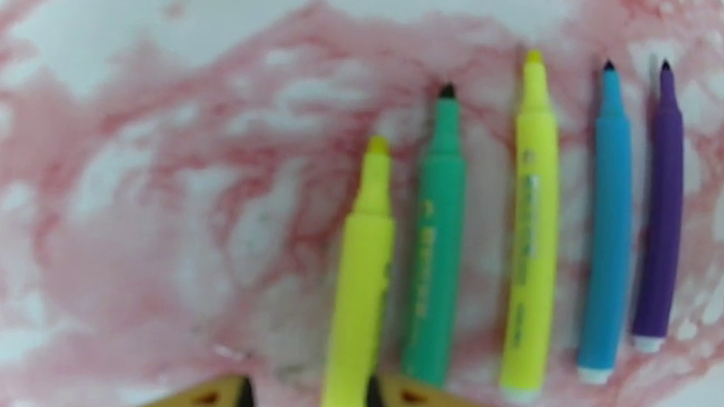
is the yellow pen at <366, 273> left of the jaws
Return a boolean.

False

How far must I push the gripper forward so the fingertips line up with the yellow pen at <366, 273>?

Depth-wise, along the approach, the yellow pen at <366, 273> lies in front of the fingers by 0.048 metres.

